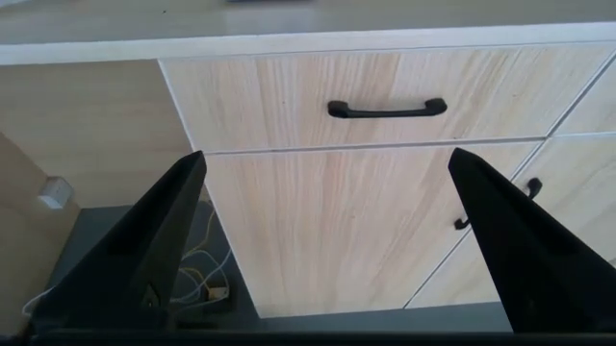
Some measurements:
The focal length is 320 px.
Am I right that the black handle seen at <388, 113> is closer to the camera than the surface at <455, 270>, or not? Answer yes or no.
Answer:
Yes
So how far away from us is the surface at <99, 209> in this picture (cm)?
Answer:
124.1
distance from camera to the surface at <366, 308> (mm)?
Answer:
1002
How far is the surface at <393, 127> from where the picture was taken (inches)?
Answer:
15.4
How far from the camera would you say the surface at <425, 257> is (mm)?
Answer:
720
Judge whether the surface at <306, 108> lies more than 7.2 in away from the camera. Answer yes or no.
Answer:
Yes
